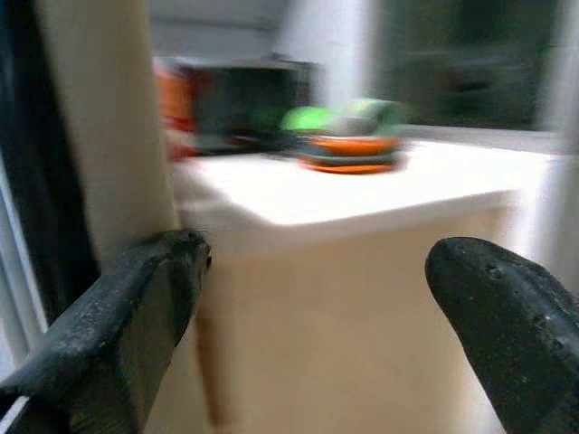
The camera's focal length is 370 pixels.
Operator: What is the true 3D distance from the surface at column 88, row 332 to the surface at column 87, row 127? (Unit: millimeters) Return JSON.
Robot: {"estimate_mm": 47}
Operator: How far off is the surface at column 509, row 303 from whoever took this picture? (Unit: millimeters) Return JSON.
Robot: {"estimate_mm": 68}
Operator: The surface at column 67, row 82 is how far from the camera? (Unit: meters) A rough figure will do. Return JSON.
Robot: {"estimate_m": 0.08}
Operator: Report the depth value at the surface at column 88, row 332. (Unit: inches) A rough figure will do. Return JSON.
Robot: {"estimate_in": 2}
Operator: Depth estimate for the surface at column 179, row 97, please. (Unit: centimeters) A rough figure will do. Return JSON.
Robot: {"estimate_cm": 85}
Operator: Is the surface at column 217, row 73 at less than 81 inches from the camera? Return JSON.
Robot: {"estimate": true}
